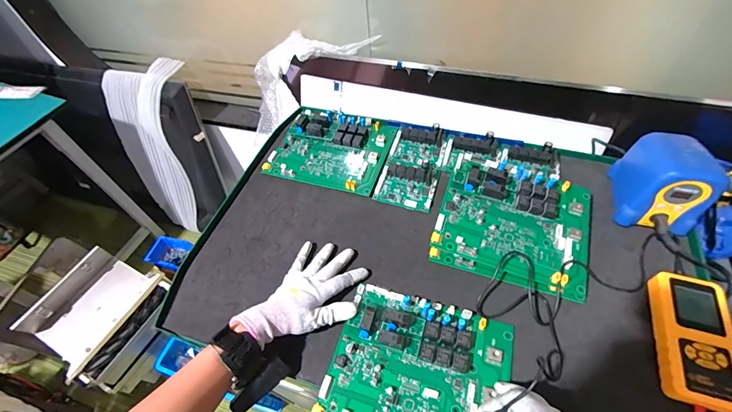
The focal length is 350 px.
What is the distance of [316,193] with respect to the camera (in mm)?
581

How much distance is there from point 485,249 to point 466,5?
0.71 metres

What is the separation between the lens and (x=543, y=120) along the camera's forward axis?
0.90m

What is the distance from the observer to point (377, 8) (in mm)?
878

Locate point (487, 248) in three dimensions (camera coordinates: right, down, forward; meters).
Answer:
(0.166, 0.058, 0.472)

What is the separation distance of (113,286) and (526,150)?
1.19m

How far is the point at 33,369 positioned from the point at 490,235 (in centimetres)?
177.1

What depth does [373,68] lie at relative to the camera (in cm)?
95.8

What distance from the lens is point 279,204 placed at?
1.864 feet

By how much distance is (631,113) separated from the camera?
920 millimetres

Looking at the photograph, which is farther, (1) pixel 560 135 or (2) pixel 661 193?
(1) pixel 560 135

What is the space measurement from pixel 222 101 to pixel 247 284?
1.08m

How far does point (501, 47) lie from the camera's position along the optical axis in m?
0.90

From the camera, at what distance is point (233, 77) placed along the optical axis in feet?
5.34

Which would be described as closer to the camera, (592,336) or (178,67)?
(592,336)

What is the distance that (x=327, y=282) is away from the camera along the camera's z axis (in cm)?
45.5

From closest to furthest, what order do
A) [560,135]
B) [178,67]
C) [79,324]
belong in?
[560,135], [79,324], [178,67]

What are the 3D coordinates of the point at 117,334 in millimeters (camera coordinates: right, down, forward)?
(-689, 357, 958)

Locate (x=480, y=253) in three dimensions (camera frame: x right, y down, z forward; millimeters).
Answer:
(157, 65, 472)

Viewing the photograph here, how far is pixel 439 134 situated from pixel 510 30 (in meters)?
0.49

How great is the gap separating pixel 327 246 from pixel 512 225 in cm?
26.6

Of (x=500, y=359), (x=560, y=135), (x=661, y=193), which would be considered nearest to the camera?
(x=500, y=359)

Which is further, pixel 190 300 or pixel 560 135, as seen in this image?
pixel 560 135
